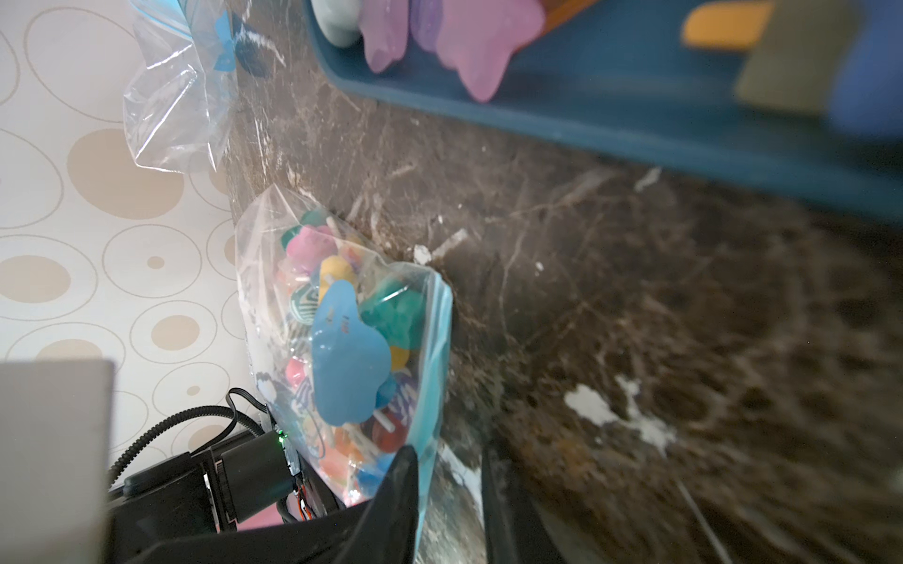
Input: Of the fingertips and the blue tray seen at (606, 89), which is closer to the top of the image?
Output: The blue tray seen at (606, 89) is closer to the top edge than the fingertips.
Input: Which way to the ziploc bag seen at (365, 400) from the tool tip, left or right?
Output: Looks like left.
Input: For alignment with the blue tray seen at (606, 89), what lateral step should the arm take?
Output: Around 1.0 inches to the right.
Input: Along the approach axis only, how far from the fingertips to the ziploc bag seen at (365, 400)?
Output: Around 0.8 inches to go.
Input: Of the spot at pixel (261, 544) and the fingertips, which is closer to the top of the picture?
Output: The fingertips are closer to the top edge than the spot at pixel (261, 544).
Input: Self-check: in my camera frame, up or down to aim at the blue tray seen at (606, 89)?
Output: Shift up.
